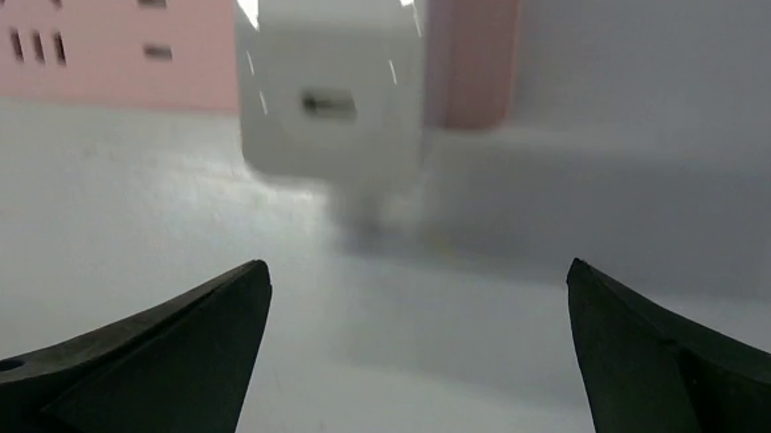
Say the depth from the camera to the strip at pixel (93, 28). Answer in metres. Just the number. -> 0.134
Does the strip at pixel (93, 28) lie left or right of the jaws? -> left
